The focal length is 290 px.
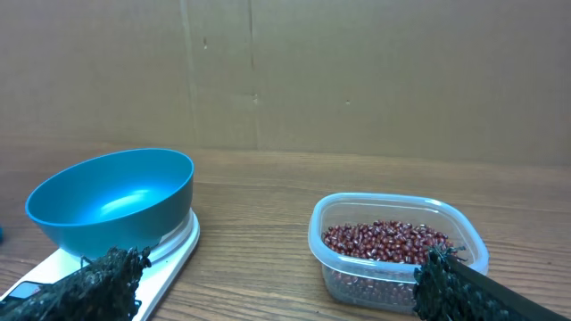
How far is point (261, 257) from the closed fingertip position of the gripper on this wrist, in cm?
27.1

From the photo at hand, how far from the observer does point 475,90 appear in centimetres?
52.7

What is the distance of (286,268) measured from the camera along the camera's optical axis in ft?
1.10

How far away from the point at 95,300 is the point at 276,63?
550mm

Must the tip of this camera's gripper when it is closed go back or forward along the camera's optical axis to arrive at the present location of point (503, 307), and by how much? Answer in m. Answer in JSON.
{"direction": "back", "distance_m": 0.033}

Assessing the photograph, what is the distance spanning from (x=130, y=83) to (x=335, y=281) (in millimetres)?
613

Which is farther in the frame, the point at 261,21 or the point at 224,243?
the point at 261,21

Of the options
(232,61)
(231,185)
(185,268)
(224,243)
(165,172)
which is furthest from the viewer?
(232,61)

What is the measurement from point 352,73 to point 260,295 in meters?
0.43

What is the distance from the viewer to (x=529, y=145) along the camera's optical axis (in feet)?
1.80

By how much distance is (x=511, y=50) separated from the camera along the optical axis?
19.34 inches

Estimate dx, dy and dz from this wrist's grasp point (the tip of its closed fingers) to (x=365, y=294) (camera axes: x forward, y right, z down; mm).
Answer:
(172, 77, 91)

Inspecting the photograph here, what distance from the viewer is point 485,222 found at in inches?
15.84

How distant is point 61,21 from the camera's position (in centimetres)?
61.7

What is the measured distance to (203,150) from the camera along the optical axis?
659 mm

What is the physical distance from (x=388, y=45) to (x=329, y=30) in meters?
0.11

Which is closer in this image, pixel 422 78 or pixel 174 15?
pixel 422 78

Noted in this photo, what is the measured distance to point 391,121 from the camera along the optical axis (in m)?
0.58

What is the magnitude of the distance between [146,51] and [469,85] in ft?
2.11

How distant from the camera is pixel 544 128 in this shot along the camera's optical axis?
0.53 m

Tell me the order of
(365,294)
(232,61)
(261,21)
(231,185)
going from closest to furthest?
1. (365,294)
2. (231,185)
3. (261,21)
4. (232,61)

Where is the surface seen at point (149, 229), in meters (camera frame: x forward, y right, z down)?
(0.284, -0.132, 0.070)

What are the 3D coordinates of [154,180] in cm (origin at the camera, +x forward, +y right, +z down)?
(40.4, -17.9, 3.0)

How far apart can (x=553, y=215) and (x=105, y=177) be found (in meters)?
0.63

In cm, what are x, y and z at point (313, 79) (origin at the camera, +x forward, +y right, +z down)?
(57.3, 6.1, -15.7)

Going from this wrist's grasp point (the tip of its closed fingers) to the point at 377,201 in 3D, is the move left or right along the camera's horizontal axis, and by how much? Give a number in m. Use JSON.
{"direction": "right", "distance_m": 0.110}

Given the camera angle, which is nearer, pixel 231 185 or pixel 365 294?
pixel 365 294
